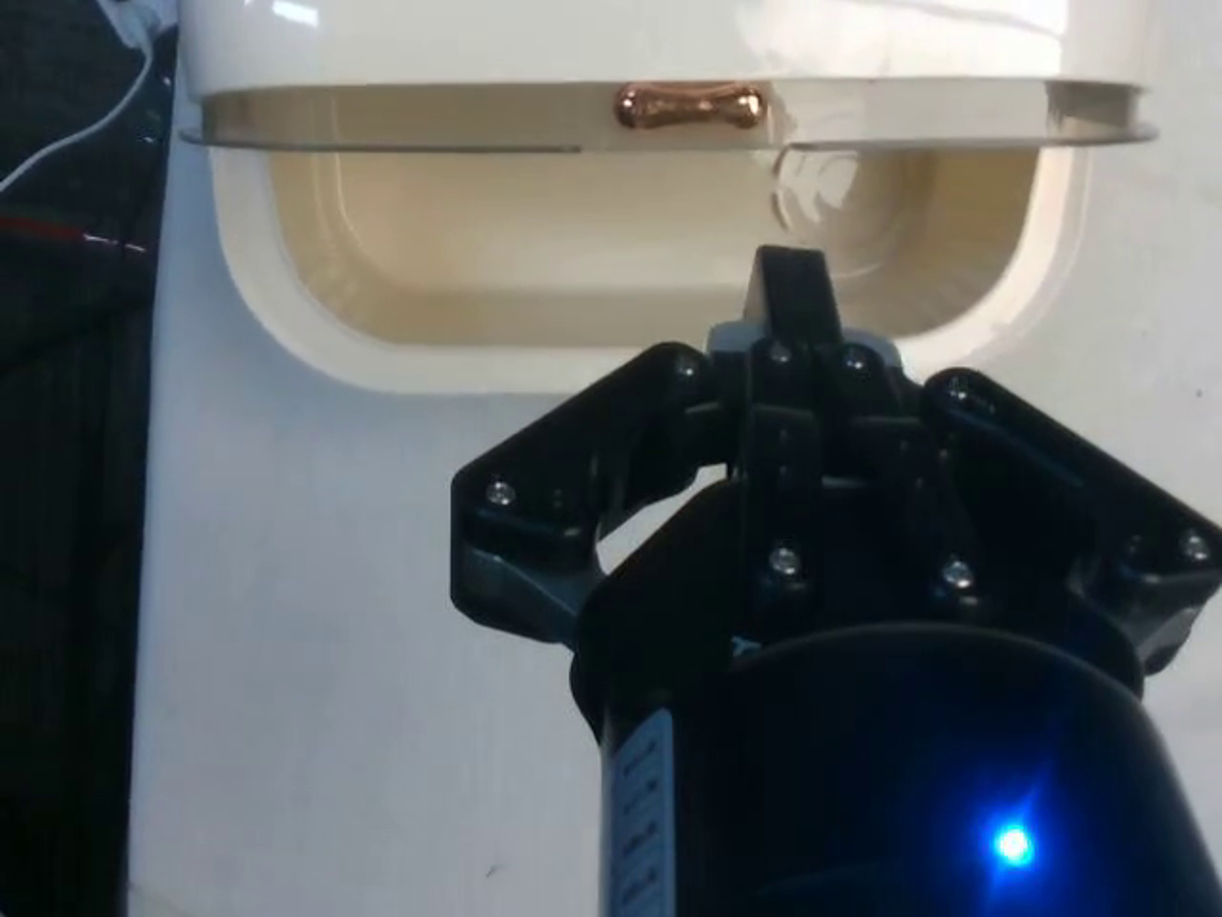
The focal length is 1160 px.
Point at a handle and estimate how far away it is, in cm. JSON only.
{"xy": [690, 104], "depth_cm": 33.5}
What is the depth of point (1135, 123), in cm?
35.9
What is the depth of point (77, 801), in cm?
146.9
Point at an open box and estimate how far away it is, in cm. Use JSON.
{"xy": [249, 289], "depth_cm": 46.3}
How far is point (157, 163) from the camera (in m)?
1.327
